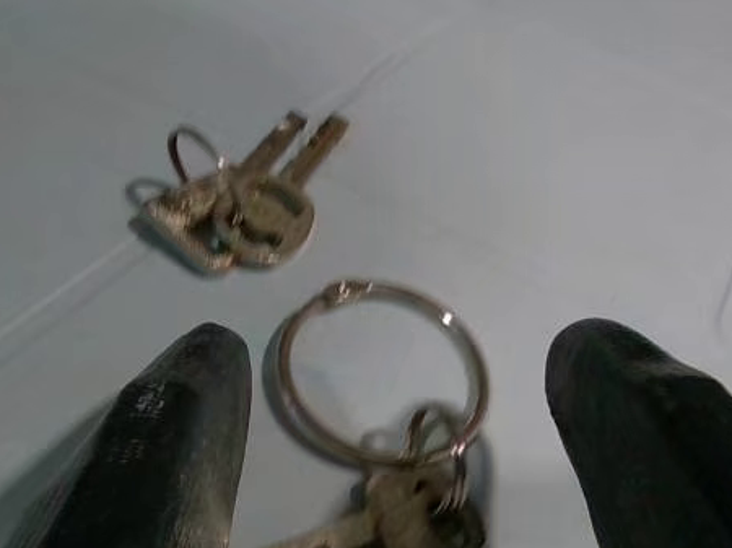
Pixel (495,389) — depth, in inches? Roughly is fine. 5 inches
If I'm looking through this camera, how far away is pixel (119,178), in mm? 151 millimeters
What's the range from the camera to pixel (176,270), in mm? 138 millimeters
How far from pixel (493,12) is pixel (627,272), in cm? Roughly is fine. 12 centimeters
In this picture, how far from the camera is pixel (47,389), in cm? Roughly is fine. 12 centimeters
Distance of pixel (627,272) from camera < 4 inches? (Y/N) N
